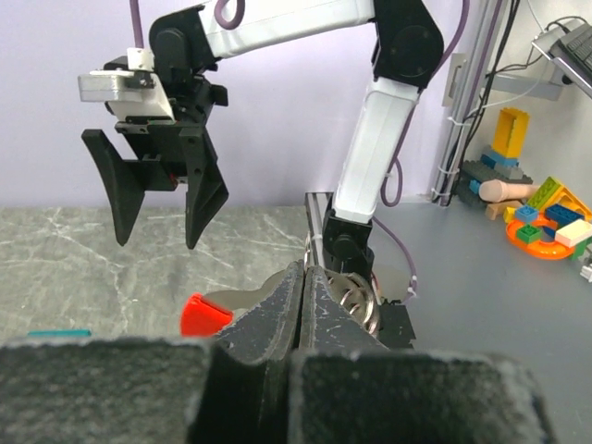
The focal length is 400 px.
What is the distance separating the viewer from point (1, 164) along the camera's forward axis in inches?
31.45

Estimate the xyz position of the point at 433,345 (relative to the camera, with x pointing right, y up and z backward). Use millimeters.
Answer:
(195, -175, -551)

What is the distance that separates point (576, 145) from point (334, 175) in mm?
655

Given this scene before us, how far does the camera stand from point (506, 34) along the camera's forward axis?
0.61 meters

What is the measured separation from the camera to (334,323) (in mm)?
89

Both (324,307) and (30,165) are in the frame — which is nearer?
(324,307)

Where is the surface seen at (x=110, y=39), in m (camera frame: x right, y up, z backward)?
(-0.308, 0.304, -0.684)

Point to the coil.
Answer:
(359, 302)

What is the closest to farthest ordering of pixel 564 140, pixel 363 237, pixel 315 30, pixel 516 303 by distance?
pixel 315 30 < pixel 363 237 < pixel 516 303 < pixel 564 140

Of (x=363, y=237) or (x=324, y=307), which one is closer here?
(x=324, y=307)

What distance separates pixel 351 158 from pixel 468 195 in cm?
49.8

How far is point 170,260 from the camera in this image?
693 mm

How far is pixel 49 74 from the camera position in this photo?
0.71m

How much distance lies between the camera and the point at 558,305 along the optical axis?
622 millimetres

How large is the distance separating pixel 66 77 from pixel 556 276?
3.053 feet

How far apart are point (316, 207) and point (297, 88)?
0.24m

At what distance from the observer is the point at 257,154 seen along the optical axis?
817 millimetres

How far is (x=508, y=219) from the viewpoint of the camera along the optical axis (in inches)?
31.67

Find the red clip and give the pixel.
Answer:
[203,316]
